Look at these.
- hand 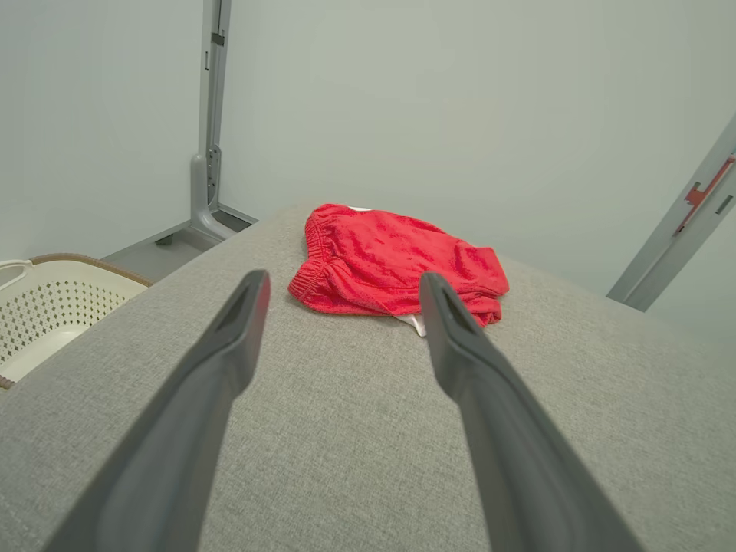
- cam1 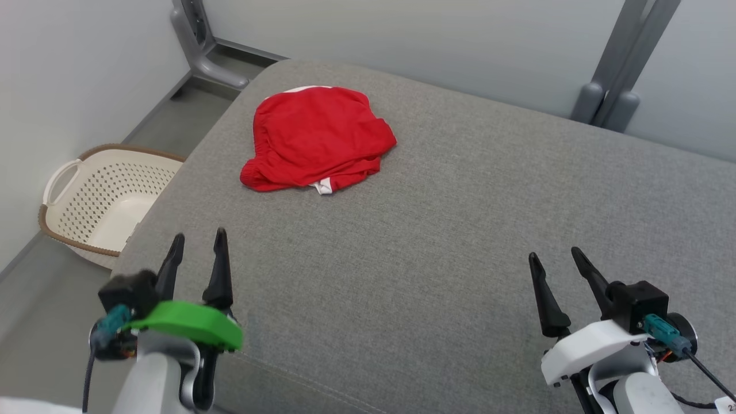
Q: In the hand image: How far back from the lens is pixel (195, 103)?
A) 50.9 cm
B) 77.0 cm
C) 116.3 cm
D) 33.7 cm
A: B
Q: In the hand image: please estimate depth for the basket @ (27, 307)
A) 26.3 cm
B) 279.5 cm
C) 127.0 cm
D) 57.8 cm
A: D
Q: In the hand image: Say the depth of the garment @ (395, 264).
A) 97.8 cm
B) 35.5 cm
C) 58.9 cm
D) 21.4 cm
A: B
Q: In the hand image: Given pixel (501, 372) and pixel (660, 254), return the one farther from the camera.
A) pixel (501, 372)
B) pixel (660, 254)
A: B
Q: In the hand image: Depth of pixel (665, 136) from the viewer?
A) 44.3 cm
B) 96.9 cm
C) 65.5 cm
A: C
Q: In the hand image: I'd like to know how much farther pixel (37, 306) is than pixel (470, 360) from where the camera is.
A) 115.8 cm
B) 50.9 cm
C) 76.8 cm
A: B
